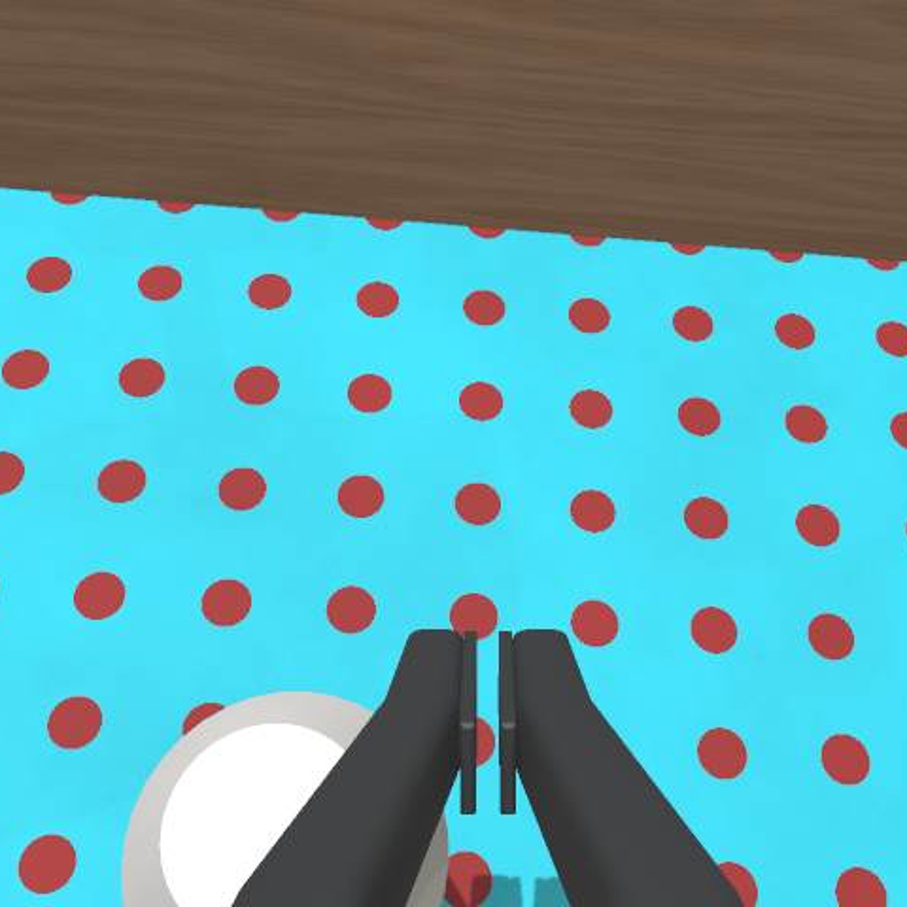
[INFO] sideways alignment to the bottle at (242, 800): 3 cm to the left
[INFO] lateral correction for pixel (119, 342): left
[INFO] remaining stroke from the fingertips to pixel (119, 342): 16 cm
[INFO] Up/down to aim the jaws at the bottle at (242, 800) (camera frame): down
